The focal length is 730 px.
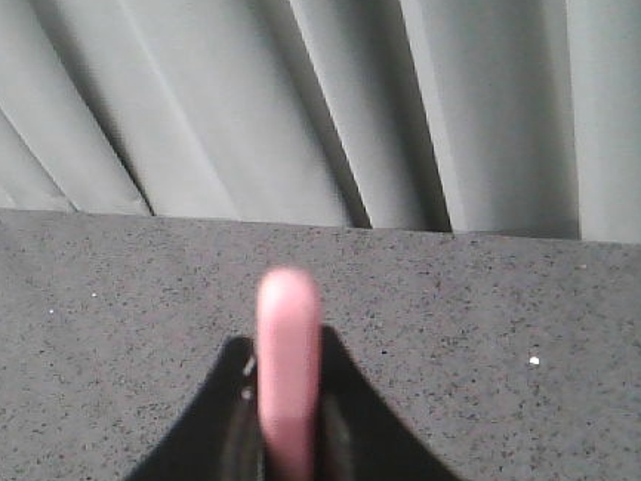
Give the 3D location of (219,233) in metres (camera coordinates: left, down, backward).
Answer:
(0.082, -0.006, -0.592)

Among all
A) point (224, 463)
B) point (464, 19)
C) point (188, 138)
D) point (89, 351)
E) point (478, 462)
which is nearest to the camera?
point (224, 463)

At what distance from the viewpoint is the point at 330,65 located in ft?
1.514

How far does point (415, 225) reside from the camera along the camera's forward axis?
0.546m

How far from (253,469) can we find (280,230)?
0.480 metres

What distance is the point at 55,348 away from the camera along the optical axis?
1.757 feet

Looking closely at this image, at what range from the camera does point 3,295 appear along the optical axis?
0.614 meters

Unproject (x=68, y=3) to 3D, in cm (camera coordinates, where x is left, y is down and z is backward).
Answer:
(18.8, -17.7, -52.6)

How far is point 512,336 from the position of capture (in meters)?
0.426

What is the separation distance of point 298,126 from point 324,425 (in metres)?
0.440

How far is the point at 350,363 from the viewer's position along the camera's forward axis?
3.98 inches

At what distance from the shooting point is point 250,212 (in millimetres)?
585

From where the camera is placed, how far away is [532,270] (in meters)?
0.463

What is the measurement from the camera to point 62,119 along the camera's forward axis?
593mm

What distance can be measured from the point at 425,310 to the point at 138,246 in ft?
0.880

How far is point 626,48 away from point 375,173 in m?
0.185

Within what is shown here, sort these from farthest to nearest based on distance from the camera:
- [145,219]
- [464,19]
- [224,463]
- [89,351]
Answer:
[145,219] → [89,351] → [464,19] → [224,463]

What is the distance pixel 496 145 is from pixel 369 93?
0.293 feet

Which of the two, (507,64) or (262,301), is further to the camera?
(507,64)

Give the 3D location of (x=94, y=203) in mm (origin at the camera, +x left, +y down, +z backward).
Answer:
(210, -34, -666)

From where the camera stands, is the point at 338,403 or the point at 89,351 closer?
the point at 338,403

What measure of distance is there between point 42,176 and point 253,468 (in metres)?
0.649

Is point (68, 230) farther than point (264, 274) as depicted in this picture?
Yes
